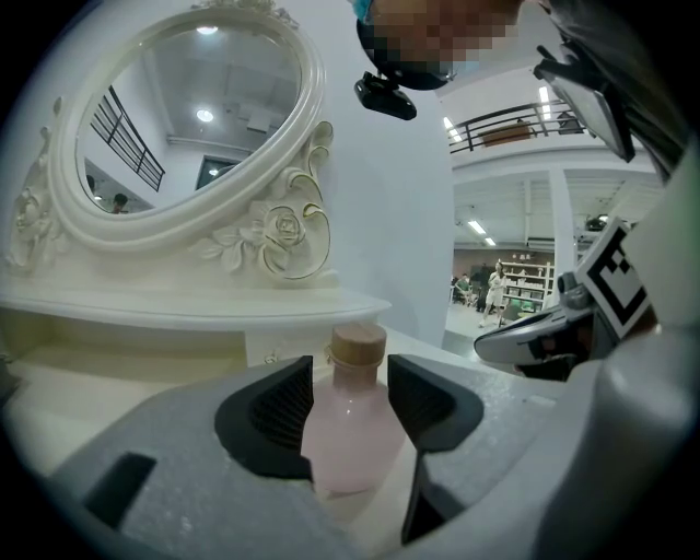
Camera distance of pixel column 314, row 294?

24.6 centimetres

Pixel column 265, row 196 vs pixel column 360, row 237: is the first one farther from the camera? Write 1 for yes and 0 for no.

0

what is distance of pixel column 429, row 248 to the camera

57.8 centimetres

